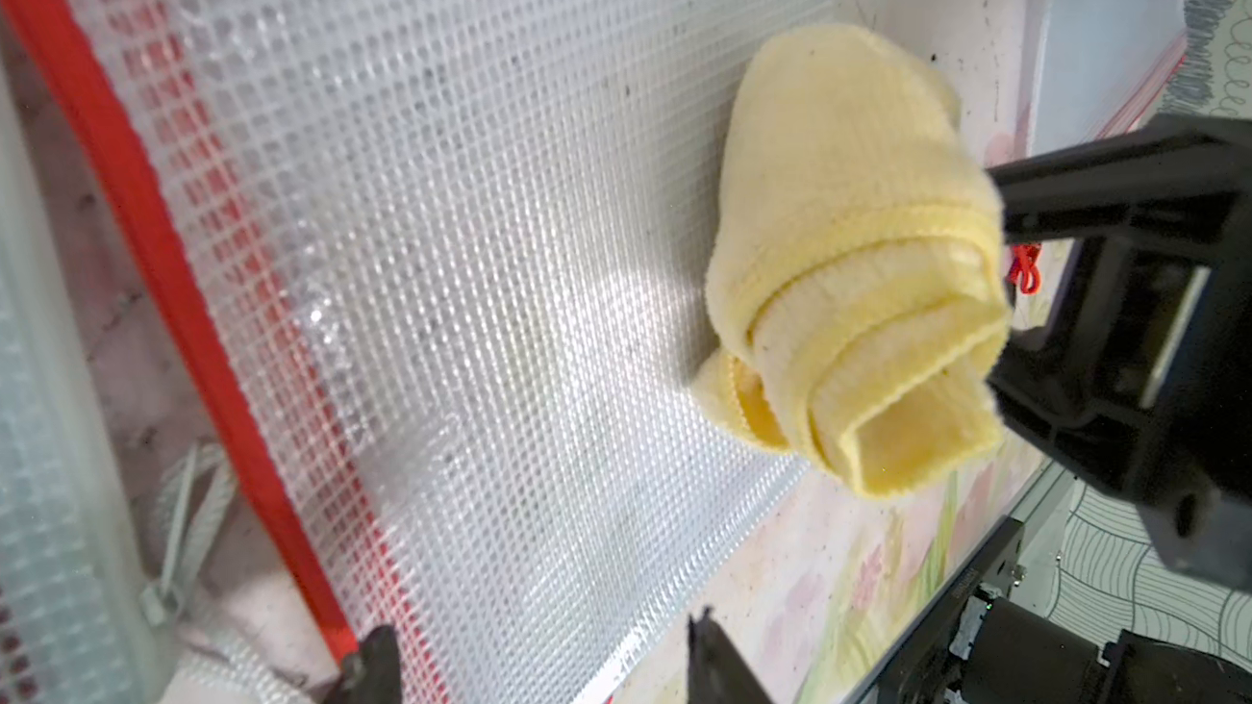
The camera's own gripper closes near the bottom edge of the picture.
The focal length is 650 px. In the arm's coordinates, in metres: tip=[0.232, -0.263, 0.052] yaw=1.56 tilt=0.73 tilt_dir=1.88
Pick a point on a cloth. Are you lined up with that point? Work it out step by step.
Cloth: pixel (855, 255)
Where the gripper would land if lowered vertically: (421, 543)
Offset right in the picture ≈ 0.057 m
Offset up in the picture ≈ 0.052 m
Picture right, in the arm's axes = (cos(yaw), sin(yaw)) = (cos(1.56), sin(1.56)) = (0.011, 1.000)
Picture up, in the arm's axes = (-sin(yaw), cos(yaw)) = (-1.000, 0.011)
Move = offset right * picture right + offset up * picture up = 0.057 * (0.011, 1.000) + 0.052 * (-1.000, 0.011) = (-0.051, 0.058) m
New position = tip + move = (0.232, -0.263) + (-0.051, 0.058) = (0.181, -0.205) m
Distance to move = sqrt((-0.051)^2 + 0.058^2) = 0.077 m
Lined up (within 0.02 m)? 0.077 >= 0.02, so no
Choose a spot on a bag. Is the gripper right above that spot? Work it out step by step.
Bag: pixel (435, 135)
Where the gripper would land if lowered vertically: (421, 543)
Offset right in the picture ≈ 0.004 m
Offset up in the picture ≈ 0.071 m
Picture right, in the arm's axes = (cos(yaw), sin(yaw)) = (cos(1.56), sin(1.56)) = (0.011, 1.000)
Picture up, in the arm's axes = (-sin(yaw), cos(yaw)) = (-1.000, 0.011)
Move = offset right * picture right + offset up * picture up = 0.004 * (0.011, 1.000) + 0.071 * (-1.000, 0.011) = (-0.071, 0.005) m
New position = tip + move = (0.232, -0.263) + (-0.071, 0.005) = (0.161, -0.258) m
Distance to move = sqrt((-0.071)^2 + 0.005^2) = 0.071 m
Lined up (within 0.02 m)? 0.071 >= 0.02, so no
